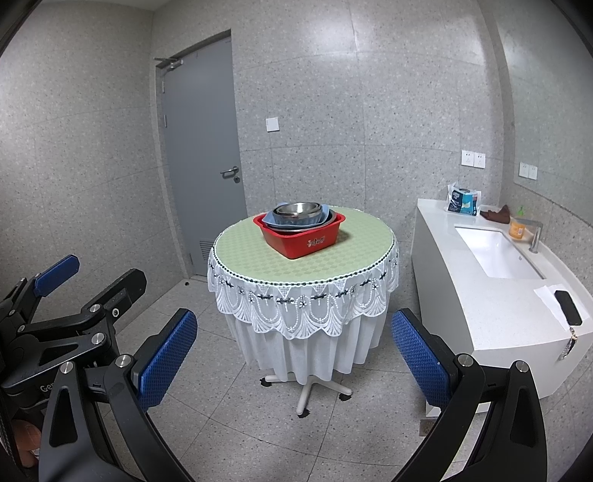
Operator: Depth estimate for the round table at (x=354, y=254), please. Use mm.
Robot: Around 608 mm.
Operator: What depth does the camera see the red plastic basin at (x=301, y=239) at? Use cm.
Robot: Around 57.7 cm.
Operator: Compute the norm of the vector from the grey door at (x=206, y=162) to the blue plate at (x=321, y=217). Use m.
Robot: Around 1.422 m.
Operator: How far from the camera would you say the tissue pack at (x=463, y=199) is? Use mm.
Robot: Around 1018 mm.
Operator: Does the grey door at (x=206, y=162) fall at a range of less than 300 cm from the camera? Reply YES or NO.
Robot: YES.
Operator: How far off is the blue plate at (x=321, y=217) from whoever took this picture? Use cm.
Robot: Around 62.2 cm.
